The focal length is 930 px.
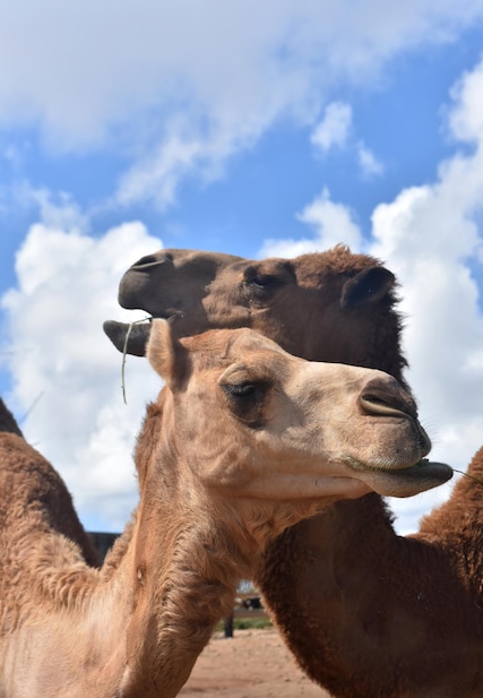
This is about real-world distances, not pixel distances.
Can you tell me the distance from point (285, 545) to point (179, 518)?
137cm

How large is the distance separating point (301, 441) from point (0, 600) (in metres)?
1.65

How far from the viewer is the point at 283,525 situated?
10.4 ft

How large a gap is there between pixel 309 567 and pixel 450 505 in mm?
1089

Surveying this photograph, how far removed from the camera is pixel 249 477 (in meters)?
3.14

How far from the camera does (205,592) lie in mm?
3089

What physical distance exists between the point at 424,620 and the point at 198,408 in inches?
71.0

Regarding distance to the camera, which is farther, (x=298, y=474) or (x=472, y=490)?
(x=472, y=490)

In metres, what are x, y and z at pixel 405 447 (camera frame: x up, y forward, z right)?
(-0.29, 2.75, 0.48)

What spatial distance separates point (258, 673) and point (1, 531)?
7.77 metres

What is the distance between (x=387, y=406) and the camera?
2839 mm

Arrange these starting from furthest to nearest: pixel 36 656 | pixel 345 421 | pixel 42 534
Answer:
pixel 42 534 → pixel 36 656 → pixel 345 421

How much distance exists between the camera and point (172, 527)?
3.24 m

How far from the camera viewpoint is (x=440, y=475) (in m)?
2.83

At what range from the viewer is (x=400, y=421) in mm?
2791

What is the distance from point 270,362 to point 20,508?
1792 mm

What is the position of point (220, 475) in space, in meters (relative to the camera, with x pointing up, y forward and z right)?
(-0.43, 3.17, -0.07)

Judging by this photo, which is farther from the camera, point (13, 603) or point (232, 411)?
point (13, 603)

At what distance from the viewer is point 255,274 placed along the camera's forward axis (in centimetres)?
504

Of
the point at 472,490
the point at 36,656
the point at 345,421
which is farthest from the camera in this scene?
the point at 472,490

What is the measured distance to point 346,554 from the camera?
178 inches

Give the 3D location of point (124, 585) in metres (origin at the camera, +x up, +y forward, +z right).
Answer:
(-0.84, 3.30, -0.41)

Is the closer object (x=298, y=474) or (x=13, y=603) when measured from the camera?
(x=298, y=474)
